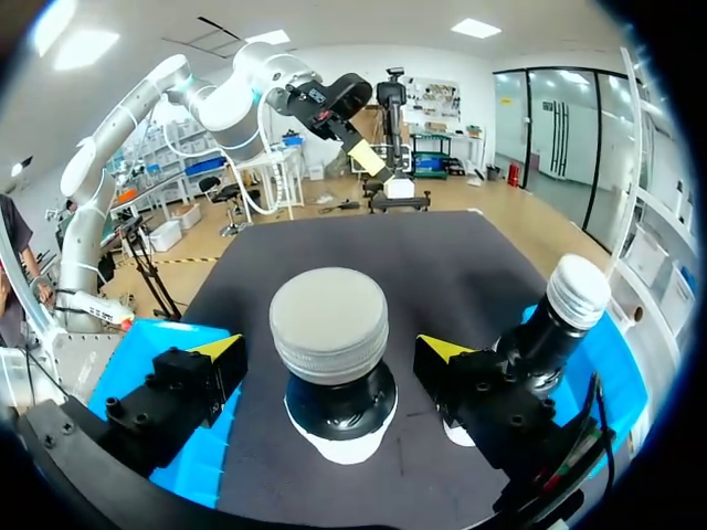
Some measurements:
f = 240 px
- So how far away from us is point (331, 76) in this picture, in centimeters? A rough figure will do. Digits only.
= 306
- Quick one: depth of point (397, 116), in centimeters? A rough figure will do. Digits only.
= 198
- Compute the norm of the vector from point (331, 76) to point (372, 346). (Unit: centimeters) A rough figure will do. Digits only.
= 431
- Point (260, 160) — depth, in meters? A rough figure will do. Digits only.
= 1.93
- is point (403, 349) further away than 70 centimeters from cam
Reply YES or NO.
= NO
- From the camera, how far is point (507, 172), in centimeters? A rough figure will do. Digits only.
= 352
